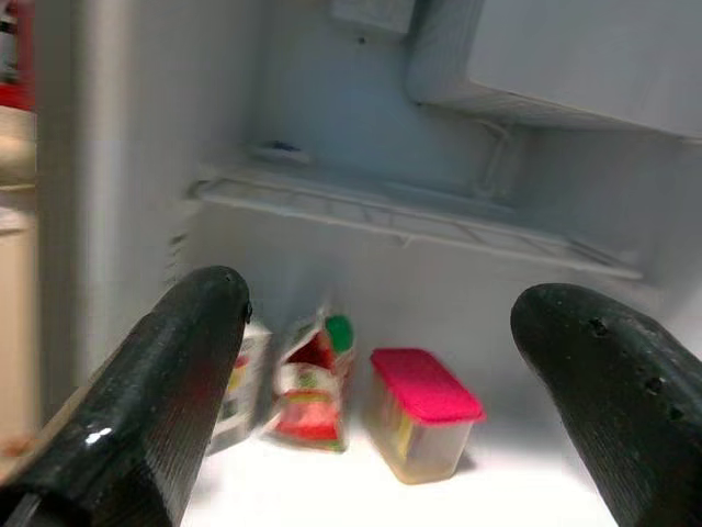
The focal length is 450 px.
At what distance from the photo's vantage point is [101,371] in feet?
0.207

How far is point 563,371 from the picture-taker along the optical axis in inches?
3.28

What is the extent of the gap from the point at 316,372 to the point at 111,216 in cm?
19.0

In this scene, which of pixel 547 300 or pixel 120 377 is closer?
pixel 120 377

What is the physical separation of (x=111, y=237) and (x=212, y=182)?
5.32 inches

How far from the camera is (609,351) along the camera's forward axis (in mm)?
71

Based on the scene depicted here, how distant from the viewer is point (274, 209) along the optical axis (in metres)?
0.290

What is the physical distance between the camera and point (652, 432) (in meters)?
0.063

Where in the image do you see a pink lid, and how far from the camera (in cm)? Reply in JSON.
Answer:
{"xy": [421, 415], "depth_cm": 31.2}

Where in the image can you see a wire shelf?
[416, 224]

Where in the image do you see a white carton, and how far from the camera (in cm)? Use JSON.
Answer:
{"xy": [240, 380], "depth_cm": 30.5}

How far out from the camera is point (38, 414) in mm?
204

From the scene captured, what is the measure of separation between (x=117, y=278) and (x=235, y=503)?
0.581ft

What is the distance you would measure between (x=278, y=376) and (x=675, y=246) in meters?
0.302

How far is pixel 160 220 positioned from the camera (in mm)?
233

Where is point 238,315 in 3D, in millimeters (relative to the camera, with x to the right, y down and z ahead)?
(-24, 12, 95)

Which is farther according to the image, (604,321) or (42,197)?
(42,197)

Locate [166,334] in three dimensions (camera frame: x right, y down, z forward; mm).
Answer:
(-29, 11, 69)

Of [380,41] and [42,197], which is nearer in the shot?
[42,197]

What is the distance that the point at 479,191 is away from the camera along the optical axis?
528mm
